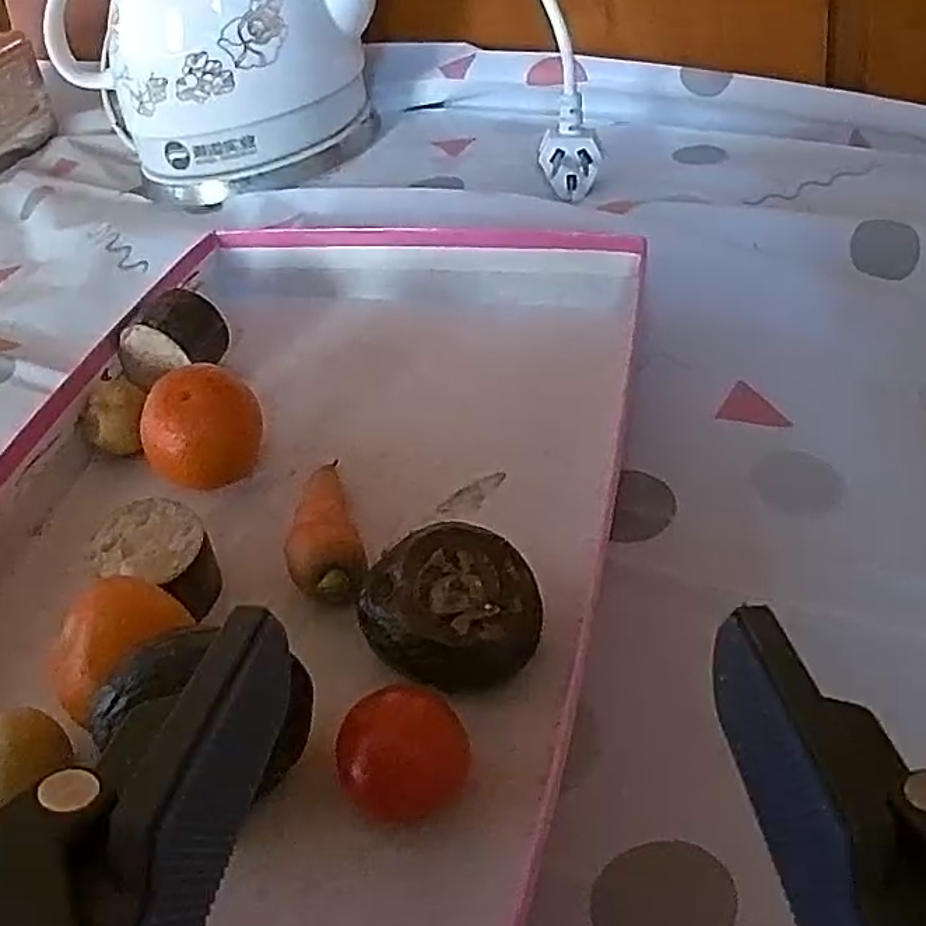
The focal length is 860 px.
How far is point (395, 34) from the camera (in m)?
0.540
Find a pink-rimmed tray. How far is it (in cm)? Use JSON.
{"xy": [459, 368], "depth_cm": 29.6}
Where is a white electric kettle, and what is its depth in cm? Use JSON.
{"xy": [234, 34], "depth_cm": 39.5}
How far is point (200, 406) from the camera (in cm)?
24.0
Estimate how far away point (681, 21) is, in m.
0.464
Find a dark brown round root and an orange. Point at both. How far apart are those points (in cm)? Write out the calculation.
Dark brown round root: pixel (451, 602), depth ~ 18.9 cm
Orange: pixel (203, 413), depth ~ 24.0 cm
Gap across the image ~ 8.5 cm
Depth gap = 24.0 - 18.9 = 5.1 cm
Straight-line distance = sqrt(gap across the image**2 + depth gap**2) = sqrt(8.5**2 + 5.1**2) = 9.9 cm
